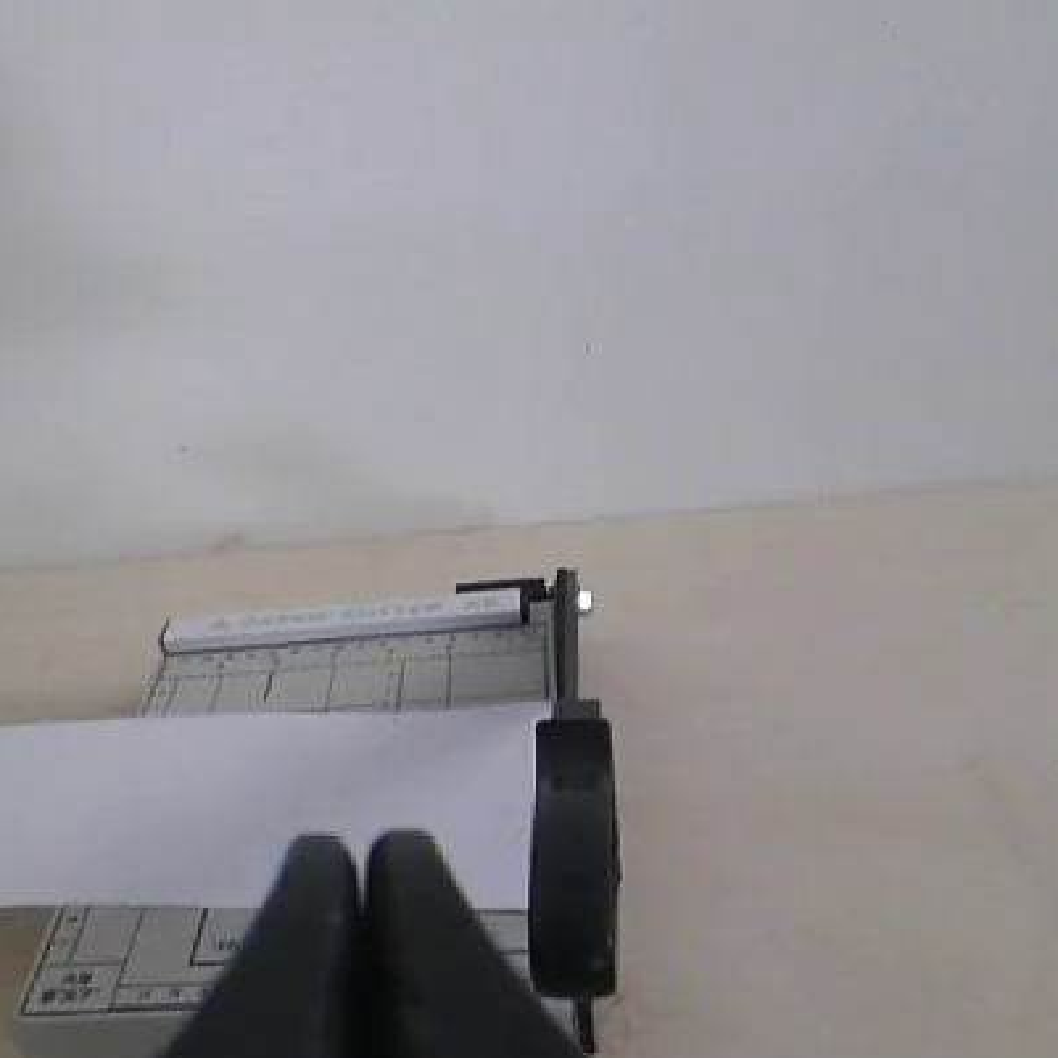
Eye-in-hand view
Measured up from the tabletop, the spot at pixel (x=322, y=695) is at 36 millimetres.
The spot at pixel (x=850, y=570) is 0 millimetres above the tabletop.
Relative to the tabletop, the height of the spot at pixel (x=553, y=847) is 140 millimetres.
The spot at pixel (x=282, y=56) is 259 millimetres above the tabletop.
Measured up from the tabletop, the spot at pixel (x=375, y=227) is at 175 millimetres.
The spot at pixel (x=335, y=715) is 38 millimetres above the tabletop.
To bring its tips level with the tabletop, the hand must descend 261 millimetres.
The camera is 347 millimetres above the tabletop.
